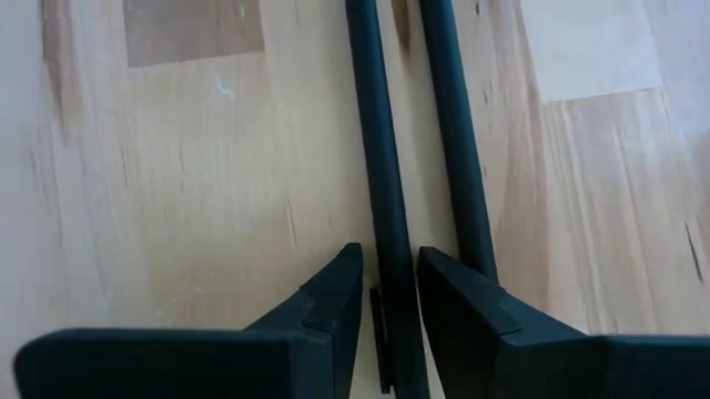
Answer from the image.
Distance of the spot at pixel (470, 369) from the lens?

7 centimetres.

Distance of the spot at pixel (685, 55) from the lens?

12 centimetres.

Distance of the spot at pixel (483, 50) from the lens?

12 centimetres.

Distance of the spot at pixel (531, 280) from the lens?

11 centimetres.

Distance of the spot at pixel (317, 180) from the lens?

11 centimetres.

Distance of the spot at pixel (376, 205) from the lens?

11 centimetres.

